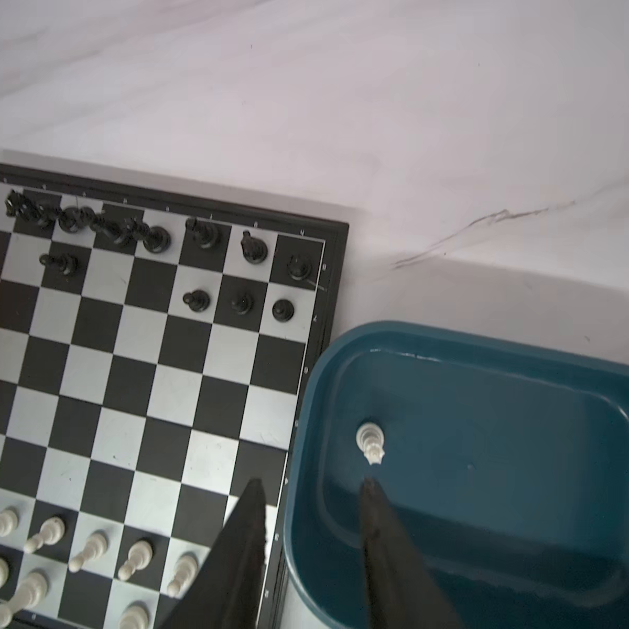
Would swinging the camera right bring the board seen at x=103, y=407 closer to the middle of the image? no
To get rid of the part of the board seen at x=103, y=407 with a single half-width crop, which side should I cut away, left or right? left
